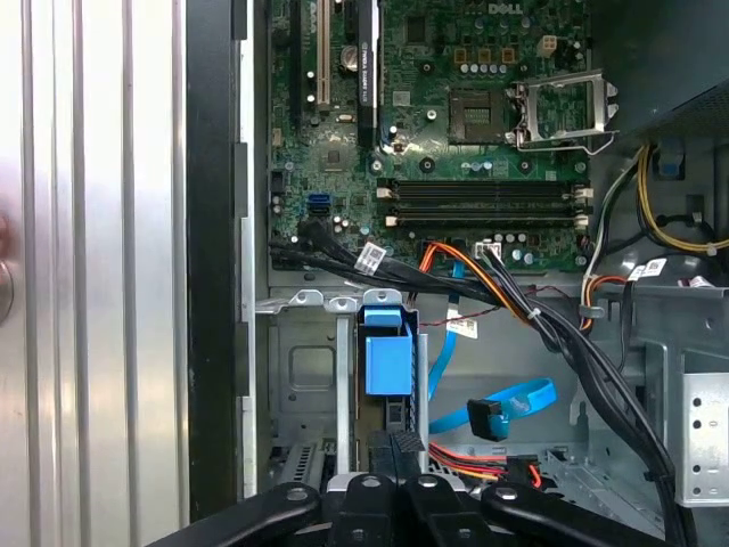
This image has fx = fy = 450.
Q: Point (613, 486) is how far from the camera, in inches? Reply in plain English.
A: About 12 in.
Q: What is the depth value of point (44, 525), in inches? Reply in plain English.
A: I'd say 14 in.
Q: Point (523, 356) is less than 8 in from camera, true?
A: No
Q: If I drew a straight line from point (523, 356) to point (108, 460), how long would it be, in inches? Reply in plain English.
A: Somewhere around 14 in.
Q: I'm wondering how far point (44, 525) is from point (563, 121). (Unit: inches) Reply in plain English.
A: Just about 20 in.
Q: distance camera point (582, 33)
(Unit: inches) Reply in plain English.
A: 14 in.
